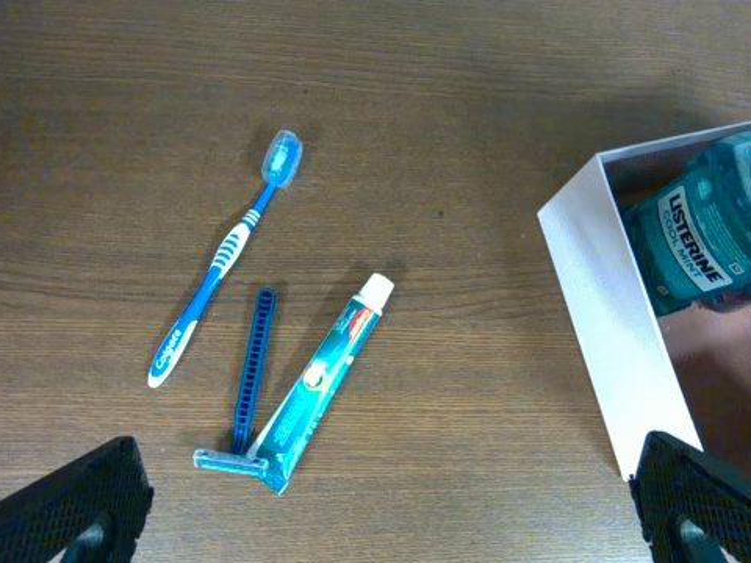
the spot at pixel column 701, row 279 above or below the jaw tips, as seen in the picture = above
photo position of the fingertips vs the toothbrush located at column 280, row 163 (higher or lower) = lower
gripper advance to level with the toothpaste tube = 15.3cm
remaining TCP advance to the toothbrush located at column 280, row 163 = 26.8cm
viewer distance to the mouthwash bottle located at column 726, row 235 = 24.0cm
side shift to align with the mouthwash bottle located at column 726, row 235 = 15.8cm to the right
